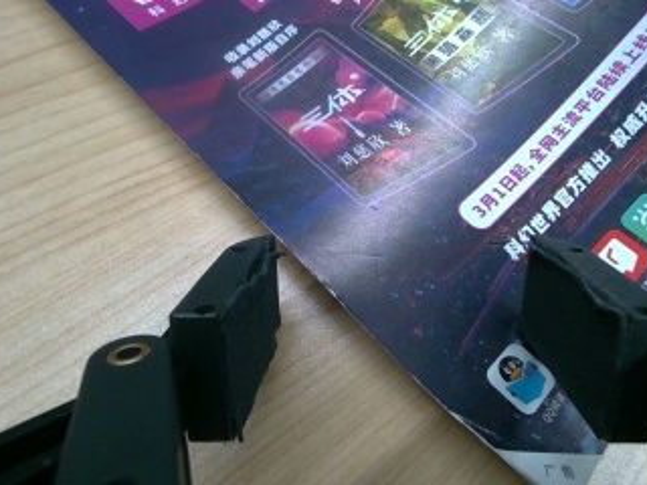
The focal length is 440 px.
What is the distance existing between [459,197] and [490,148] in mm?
19

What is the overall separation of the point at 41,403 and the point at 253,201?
0.07 m

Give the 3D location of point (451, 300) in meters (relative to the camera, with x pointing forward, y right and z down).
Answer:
(0.105, 0.032, 0.014)

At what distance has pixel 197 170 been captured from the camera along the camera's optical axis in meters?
0.13

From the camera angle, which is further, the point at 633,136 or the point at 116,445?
the point at 633,136

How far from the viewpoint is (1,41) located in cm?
15.8

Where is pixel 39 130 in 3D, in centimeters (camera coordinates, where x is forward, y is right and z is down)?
(13.9, -8.5, -3.4)

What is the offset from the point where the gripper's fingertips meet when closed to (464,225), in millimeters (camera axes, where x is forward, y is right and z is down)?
(2, 19, -12)

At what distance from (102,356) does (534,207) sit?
0.10 m

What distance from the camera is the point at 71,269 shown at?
11.5cm

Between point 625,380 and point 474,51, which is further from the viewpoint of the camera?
point 474,51

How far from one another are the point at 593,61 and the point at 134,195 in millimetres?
141

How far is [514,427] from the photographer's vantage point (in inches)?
3.59

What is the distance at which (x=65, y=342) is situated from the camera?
106mm

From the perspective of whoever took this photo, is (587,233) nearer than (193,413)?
No

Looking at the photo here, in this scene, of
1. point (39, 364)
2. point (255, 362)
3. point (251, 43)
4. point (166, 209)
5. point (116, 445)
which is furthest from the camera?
point (251, 43)

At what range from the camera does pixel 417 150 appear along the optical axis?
0.414ft

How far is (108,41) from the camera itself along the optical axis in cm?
14.9

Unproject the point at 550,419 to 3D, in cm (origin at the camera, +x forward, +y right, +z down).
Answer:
(8.4, 4.6, 3.5)

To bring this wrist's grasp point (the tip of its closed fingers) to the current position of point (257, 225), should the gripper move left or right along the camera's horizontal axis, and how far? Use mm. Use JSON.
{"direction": "left", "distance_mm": 37}

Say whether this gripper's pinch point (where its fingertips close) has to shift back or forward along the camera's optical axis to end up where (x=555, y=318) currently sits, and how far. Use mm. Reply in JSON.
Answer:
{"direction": "back", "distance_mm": 35}

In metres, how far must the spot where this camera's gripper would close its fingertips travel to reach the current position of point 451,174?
0.03

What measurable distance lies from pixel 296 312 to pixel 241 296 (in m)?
0.04

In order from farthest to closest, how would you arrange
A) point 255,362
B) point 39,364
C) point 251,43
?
point 251,43 > point 39,364 > point 255,362

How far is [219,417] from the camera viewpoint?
6.9 cm

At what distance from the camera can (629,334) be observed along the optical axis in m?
0.06

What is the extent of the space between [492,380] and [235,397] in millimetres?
58
